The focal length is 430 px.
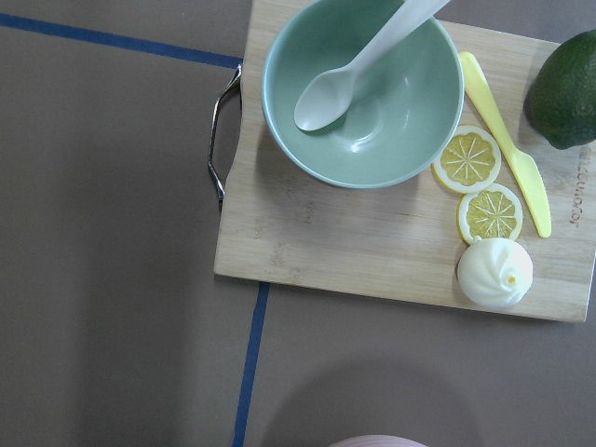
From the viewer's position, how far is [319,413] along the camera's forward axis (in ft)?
1.217

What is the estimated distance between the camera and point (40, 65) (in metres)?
0.353

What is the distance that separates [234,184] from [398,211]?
0.458 ft

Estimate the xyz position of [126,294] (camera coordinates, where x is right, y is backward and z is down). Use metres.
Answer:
(-0.144, -0.359, 0.061)

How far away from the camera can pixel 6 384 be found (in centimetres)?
35.2

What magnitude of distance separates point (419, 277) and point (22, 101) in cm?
36.1

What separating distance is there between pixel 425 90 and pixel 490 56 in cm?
9.9

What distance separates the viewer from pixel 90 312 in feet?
1.171

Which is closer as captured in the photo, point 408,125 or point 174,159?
point 408,125

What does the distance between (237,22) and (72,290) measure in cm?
26.4

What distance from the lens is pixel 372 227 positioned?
0.363m

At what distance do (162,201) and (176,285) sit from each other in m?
0.072

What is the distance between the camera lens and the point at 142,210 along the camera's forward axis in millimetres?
360

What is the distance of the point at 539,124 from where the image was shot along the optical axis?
35.1 cm

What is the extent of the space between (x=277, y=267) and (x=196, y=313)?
79mm

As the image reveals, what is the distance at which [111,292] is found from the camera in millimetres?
358

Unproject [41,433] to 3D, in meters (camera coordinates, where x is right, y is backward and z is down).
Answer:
(-0.213, -0.354, 0.175)

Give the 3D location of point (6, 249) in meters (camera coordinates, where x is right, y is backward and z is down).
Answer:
(-0.240, -0.351, 0.022)

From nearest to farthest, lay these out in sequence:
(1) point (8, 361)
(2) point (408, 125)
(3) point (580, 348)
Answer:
(2) point (408, 125)
(1) point (8, 361)
(3) point (580, 348)

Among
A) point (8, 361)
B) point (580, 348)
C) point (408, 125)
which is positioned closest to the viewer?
point (408, 125)

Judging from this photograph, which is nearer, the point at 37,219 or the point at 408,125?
the point at 408,125

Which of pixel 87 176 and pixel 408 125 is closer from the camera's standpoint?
pixel 408 125

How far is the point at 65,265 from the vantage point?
13.98 inches
